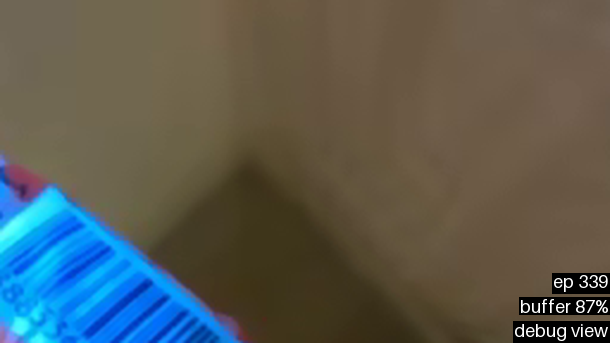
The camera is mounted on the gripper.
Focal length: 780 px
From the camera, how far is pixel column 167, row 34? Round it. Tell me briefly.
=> Close to 18 inches.
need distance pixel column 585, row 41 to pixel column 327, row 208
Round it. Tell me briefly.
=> They're about 19 inches apart.
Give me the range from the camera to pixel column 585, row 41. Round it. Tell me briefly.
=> Approximately 7 inches.
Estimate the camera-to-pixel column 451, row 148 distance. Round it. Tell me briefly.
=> I'd say 12 inches.
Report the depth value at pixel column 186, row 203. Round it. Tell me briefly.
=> Around 32 inches.
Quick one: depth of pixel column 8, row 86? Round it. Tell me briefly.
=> Looks like 14 inches.
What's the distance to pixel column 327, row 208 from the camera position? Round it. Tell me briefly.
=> It's about 26 inches away.
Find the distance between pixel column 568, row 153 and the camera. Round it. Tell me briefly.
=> The camera is 9 inches from pixel column 568, row 153.
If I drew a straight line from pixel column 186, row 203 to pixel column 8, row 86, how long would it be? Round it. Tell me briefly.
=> 18 inches
